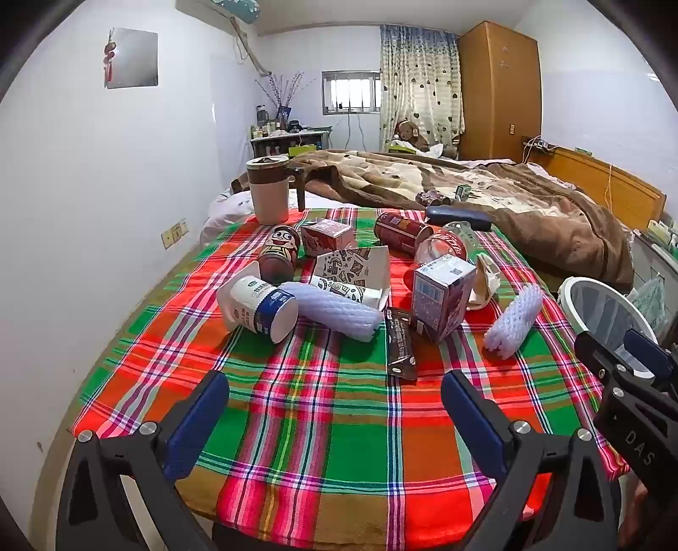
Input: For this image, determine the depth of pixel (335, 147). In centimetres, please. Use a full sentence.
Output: The camera sees pixel (335, 147) at a depth of 247.7 cm.
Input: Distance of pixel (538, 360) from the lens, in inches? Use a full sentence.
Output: In this image, the depth of pixel (538, 360) is roughly 7.9 in.
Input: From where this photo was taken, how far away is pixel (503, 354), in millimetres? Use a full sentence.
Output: The camera sees pixel (503, 354) at a depth of 205 mm.
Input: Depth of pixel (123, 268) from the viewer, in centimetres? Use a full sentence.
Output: The estimated depth of pixel (123, 268) from the camera is 93.1 cm.
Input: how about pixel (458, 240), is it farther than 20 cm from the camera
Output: yes
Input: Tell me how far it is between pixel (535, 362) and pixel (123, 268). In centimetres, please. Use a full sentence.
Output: The distance from pixel (535, 362) to pixel (123, 268) is 143.2 cm.
